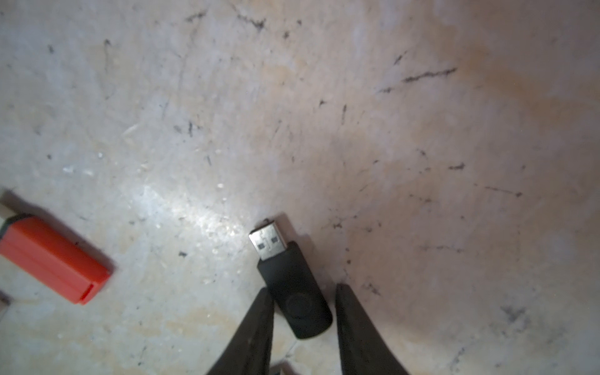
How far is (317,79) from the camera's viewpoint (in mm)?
77

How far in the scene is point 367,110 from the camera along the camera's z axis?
79 mm

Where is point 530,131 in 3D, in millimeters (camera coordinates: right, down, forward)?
(89, -19, 81)

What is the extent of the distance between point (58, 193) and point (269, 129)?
93 millimetres

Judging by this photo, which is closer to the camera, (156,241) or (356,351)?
(356,351)

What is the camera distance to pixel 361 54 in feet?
0.247

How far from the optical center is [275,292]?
89 mm

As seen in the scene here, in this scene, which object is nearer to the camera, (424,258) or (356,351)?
(356,351)

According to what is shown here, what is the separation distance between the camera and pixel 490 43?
74mm

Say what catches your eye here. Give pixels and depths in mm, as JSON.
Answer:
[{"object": "black usb drive", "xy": [293, 286], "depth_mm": 88}]

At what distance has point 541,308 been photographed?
3.92 inches

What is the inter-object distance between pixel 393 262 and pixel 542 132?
0.245 ft

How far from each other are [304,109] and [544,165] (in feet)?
0.323

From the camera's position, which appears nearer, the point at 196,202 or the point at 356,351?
the point at 356,351

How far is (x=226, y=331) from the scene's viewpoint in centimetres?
10.3

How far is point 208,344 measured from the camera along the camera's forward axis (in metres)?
0.105

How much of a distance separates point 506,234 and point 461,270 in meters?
0.023

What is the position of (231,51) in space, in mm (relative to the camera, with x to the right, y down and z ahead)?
(-25, -44, 75)
